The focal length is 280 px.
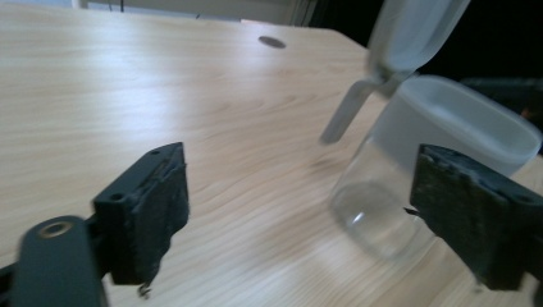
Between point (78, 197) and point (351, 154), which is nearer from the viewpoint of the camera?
point (78, 197)

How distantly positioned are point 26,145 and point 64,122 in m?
0.031

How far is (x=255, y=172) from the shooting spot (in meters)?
0.223

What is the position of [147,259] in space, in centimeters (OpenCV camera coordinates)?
(-3.1, 2.7, 7.0)

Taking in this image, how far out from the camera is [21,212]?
14.8 centimetres

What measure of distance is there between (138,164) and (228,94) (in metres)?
0.233

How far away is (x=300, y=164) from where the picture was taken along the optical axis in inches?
9.68

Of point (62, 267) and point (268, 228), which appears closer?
point (62, 267)

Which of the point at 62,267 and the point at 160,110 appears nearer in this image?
the point at 62,267

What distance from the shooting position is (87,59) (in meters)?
0.276

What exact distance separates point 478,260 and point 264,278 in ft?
0.373

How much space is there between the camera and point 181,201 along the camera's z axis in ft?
0.295

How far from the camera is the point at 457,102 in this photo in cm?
18.6

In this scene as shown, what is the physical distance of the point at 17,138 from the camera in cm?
18.3

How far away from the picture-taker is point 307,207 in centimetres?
20.9

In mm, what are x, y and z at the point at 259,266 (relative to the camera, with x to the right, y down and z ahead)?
(-7, 67, 163)

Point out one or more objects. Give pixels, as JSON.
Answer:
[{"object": "jar", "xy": [410, 173]}]

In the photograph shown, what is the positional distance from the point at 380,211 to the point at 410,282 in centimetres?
5.1
